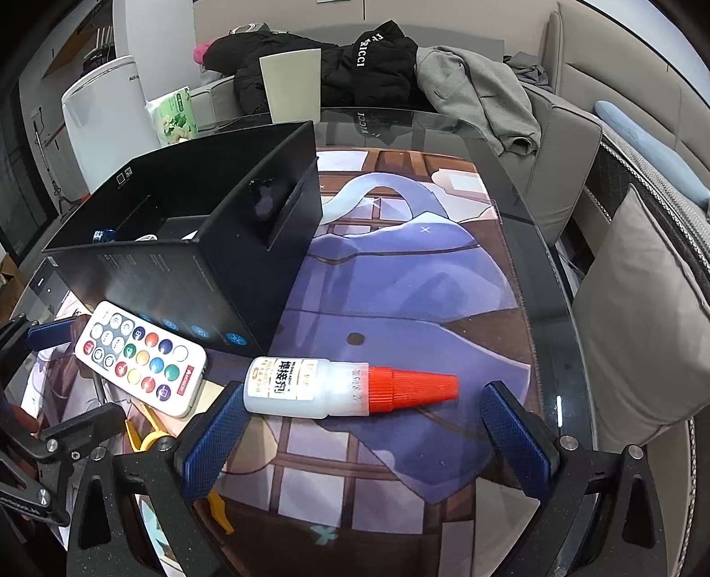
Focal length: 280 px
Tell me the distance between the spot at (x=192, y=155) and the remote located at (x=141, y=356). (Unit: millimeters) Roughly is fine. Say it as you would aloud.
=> One hundred forty-seven millimetres.
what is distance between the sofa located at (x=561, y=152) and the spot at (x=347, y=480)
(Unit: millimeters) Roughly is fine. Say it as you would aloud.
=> Eight hundred sixty-four millimetres.
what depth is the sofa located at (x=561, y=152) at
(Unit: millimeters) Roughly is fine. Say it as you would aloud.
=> Five hundred forty-four millimetres.
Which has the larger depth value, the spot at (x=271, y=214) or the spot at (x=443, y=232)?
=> The spot at (x=443, y=232).
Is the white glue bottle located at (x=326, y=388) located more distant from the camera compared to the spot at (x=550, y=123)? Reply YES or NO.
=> NO.
